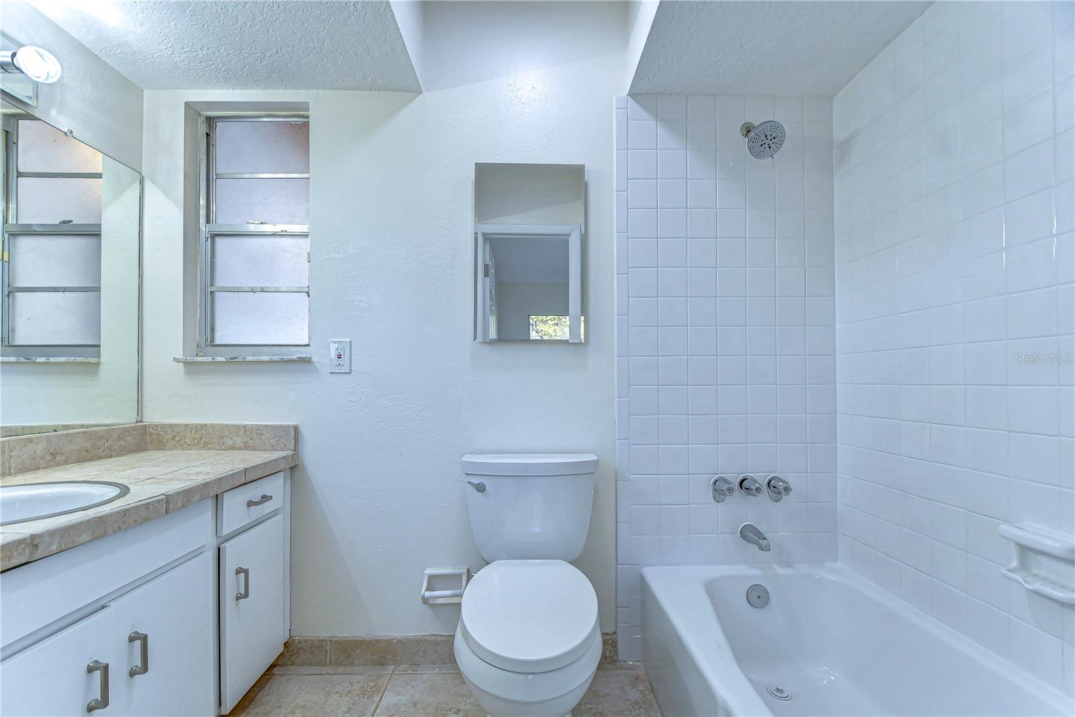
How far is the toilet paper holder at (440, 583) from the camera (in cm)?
165.5
